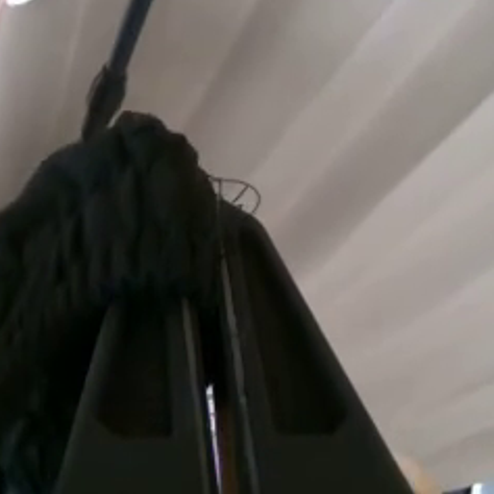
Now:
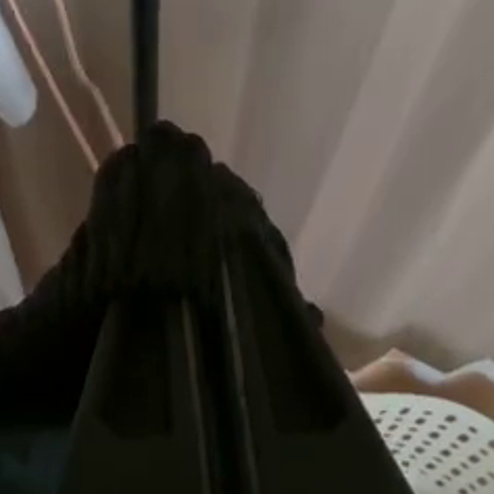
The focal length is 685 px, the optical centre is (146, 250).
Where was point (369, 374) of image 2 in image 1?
hidden
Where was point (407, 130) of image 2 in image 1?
[344, 155]
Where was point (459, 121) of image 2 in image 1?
[388, 163]
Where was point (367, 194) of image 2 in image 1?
[290, 203]
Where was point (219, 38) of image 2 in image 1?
[221, 5]
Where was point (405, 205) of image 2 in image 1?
[318, 224]
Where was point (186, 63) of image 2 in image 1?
[184, 15]
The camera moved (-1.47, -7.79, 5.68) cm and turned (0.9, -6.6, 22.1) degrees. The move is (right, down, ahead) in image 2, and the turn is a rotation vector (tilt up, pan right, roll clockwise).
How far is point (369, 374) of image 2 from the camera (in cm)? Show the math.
In image 1: hidden, so can't triangulate
Depth by eye ≈ 136.1 cm
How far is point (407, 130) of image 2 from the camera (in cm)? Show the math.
In image 1: (344, 155)
Lens distortion: small
Without the rotation = (344, 155) rotated by (-0.9, 6.6, -22.1) degrees = (379, 77)
Shift in y = 77 - 130 = -53 px
Pixels from centre = 77 - 250 = -173 px
Depth = (focal length × move down - pixels from centre × move ahead) / shift = (685 × (-7.79) - (-173) × 5.68) / (-53) = (-5336.15 - (-982.64)) / (-53) = -4353.51 / (-53) = 82.1 cm
